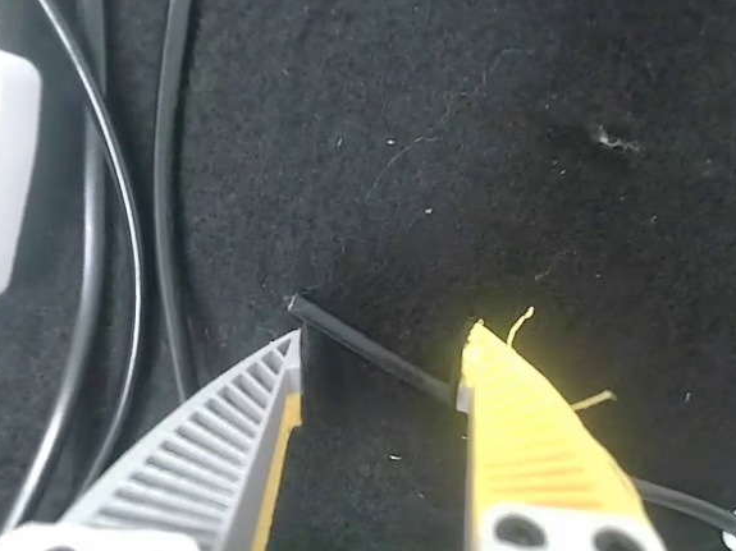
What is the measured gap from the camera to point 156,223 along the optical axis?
0.125m

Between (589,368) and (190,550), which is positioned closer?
(190,550)

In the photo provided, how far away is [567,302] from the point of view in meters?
0.142

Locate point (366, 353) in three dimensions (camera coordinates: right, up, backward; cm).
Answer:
(0.0, -1.8, -13.8)

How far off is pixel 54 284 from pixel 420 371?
0.085m

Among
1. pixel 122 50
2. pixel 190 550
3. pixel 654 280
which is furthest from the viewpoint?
pixel 654 280

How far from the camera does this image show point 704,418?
0.151m

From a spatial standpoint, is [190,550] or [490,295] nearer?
[190,550]

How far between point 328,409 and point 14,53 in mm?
100

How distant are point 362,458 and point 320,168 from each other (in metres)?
0.070

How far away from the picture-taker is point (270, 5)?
0.409 feet

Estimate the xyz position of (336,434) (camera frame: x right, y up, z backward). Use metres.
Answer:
(-0.008, -0.038, -0.140)

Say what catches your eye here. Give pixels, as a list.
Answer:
- black cable (357, 340)

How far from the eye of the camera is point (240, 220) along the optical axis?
13.0 centimetres

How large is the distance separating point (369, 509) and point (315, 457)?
19mm

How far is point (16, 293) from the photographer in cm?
12.7

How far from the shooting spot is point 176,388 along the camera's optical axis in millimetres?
133

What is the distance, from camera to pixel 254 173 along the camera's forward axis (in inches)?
5.09
